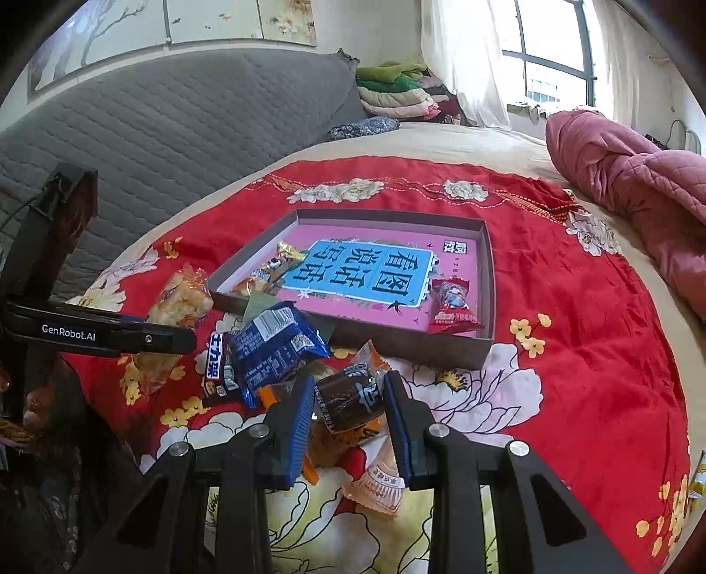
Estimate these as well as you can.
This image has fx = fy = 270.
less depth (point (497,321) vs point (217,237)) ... point (497,321)
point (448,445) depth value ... 6.6 centimeters
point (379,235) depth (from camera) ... 37.7 centimeters
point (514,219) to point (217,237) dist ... 48.9 centimeters
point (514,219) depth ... 36.3 centimeters
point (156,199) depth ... 57.2 centimeters
